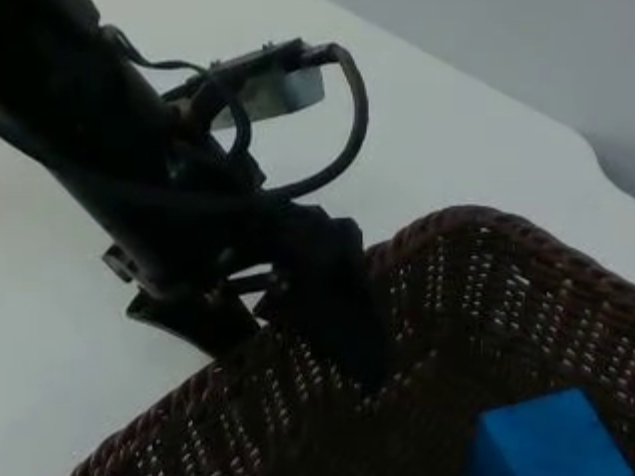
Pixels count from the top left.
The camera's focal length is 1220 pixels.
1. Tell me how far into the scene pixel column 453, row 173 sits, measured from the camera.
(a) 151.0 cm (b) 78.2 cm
b
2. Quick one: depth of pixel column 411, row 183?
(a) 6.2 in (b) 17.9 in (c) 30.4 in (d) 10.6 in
c
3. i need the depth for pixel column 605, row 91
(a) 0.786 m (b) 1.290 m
a
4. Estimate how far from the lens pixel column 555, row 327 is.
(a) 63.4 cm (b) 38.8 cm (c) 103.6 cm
a
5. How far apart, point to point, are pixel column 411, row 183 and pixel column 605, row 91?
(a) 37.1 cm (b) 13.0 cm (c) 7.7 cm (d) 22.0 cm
b
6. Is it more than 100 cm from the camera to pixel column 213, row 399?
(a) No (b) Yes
a
